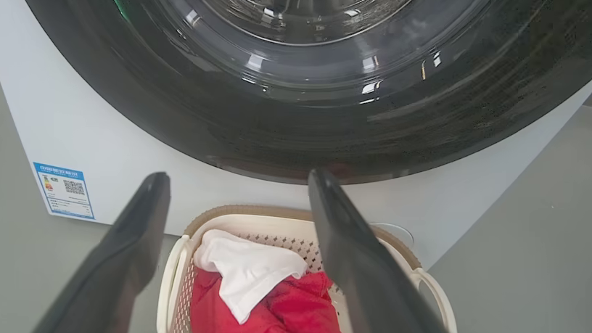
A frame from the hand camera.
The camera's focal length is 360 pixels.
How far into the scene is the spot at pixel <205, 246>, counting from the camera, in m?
Close to 0.455 meters.
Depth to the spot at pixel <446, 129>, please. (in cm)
That's 37.1 centimeters.
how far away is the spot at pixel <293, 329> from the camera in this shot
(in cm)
Roughly 39.9 centimeters.
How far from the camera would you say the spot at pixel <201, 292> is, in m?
Its depth is about 0.459 meters.
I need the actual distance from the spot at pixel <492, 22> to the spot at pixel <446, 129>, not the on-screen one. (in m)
That's roughly 0.105 meters.
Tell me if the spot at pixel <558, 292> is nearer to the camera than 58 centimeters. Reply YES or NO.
NO
